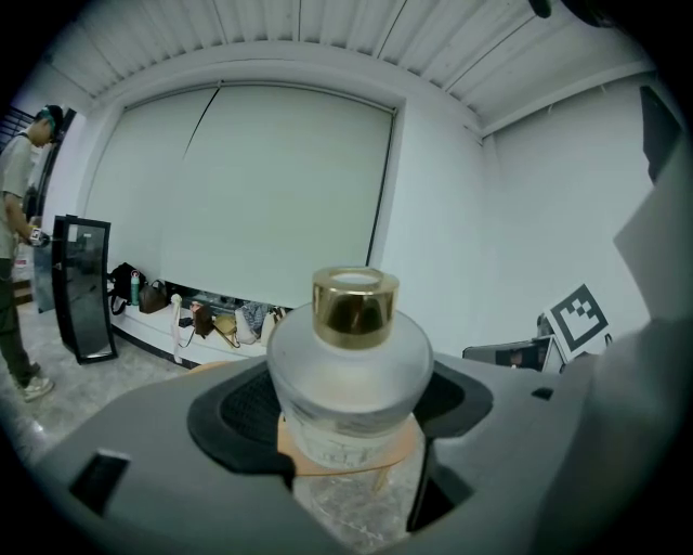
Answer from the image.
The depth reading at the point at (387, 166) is 124.6 cm.
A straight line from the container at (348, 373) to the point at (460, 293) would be 161.2 cm long.
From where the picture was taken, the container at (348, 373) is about 7.1 cm away.
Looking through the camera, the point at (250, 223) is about 107.5 cm away.
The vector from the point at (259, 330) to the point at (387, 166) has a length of 164.4 cm.
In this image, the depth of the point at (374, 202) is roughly 126.0 cm.
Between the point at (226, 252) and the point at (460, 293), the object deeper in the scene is the point at (460, 293).
